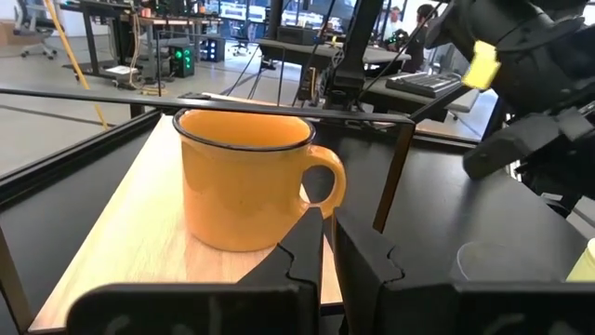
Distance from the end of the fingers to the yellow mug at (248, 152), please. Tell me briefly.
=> 10.0 cm away.
